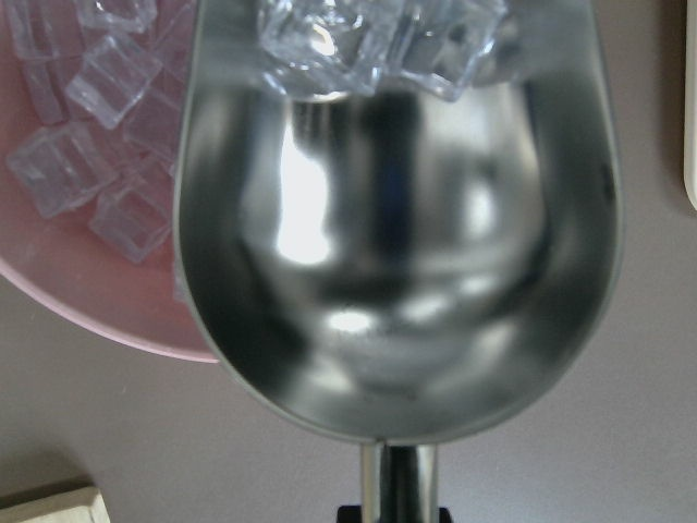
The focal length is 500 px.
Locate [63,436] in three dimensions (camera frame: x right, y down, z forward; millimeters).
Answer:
(-143, 88, 251)

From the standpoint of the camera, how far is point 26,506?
0.807ft

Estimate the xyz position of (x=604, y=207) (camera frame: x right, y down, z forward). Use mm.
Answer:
(62, -13, 123)

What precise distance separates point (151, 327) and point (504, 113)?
0.124 meters

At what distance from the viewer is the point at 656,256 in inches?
12.11

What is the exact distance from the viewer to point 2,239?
0.149 metres

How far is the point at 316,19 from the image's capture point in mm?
134

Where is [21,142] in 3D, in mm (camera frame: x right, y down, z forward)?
(-118, -42, 181)

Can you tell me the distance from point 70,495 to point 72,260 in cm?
15.1

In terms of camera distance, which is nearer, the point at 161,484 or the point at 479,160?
the point at 479,160

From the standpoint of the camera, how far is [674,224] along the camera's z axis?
306mm

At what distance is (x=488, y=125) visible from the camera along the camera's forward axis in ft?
0.439

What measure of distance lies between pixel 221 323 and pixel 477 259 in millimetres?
65

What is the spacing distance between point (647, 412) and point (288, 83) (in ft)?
1.054

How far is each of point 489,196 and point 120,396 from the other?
0.700 feet

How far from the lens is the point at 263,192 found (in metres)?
0.130

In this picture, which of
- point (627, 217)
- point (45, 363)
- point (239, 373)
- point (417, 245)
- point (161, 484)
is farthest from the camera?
point (627, 217)

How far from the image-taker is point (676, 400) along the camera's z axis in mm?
332

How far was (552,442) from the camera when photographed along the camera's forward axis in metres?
0.317

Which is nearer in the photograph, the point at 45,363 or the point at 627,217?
the point at 45,363

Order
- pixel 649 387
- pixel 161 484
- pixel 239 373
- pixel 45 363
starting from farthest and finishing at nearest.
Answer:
pixel 649 387 → pixel 161 484 → pixel 45 363 → pixel 239 373

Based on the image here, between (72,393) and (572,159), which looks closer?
(572,159)

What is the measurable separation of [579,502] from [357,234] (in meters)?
0.298
